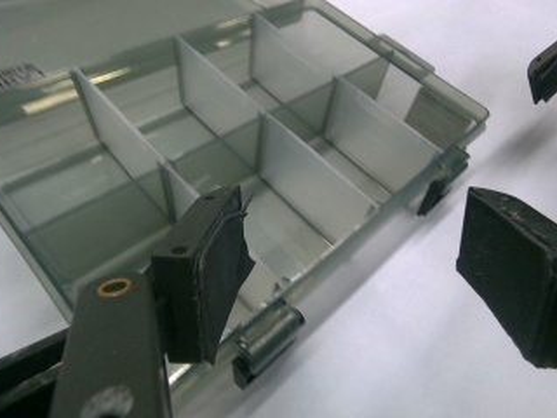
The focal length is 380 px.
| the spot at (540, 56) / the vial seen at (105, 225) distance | Not in view |
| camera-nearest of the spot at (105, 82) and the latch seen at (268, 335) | The latch seen at (268, 335) |
